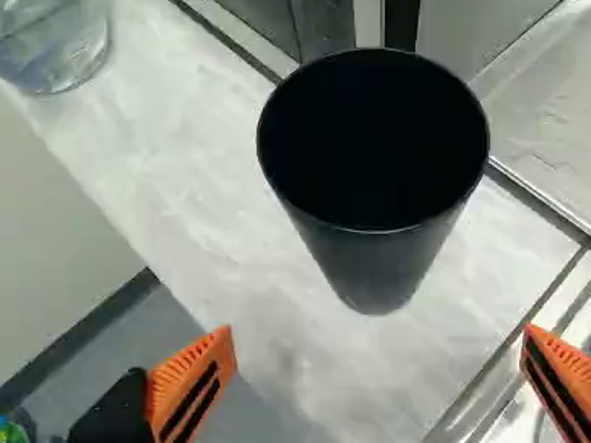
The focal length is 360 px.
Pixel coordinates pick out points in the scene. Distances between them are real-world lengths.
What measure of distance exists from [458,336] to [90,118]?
1.297ft

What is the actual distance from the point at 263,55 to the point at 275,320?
236 mm

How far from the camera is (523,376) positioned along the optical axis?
0.217 m

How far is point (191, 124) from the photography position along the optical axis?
1.238 feet

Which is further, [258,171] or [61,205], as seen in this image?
[61,205]

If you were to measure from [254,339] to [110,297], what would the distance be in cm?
103.2

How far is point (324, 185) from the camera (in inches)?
8.09

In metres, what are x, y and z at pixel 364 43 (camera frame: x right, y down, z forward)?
(0.041, -0.103, 0.213)

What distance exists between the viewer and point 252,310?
0.284 m

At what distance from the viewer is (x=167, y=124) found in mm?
384

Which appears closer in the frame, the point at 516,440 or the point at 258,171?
the point at 516,440

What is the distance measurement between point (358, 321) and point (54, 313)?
42.33 inches

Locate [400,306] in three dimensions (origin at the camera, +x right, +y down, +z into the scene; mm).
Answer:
(77, 62, 252)

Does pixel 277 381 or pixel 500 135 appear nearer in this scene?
pixel 277 381

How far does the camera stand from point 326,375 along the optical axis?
0.820 feet

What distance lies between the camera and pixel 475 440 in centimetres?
20.9

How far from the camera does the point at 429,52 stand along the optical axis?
0.232 meters
